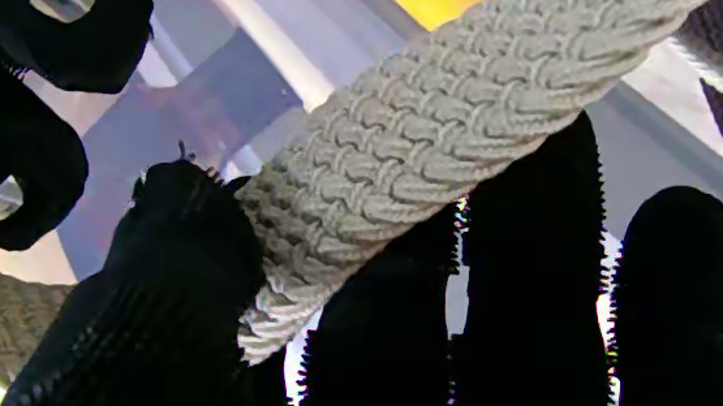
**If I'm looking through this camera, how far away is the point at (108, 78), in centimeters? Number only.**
16.5

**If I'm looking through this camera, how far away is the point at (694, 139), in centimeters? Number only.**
47.2

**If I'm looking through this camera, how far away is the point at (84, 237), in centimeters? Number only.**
63.0

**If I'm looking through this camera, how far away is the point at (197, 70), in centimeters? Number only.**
66.2

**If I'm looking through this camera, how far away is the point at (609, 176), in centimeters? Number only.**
48.5

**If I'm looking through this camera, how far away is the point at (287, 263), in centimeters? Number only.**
10.8

